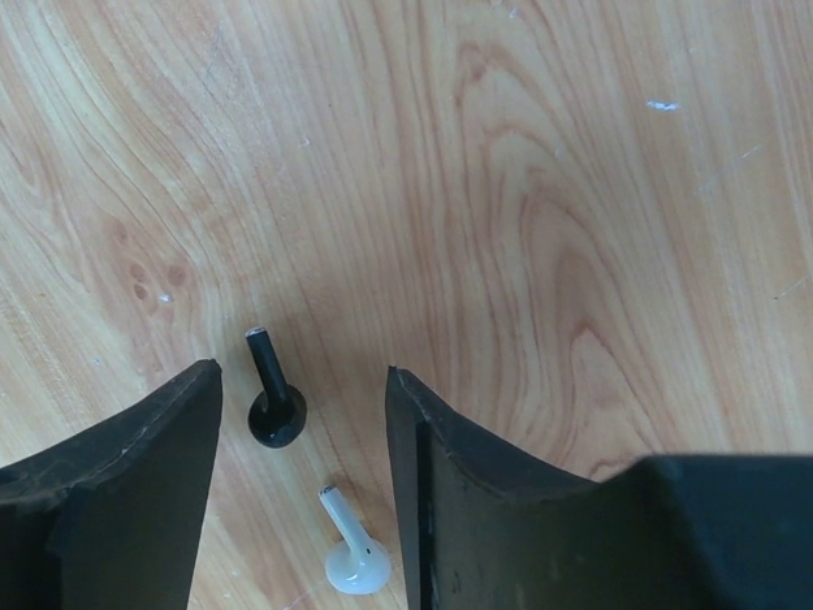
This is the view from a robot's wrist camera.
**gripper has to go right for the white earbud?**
yes

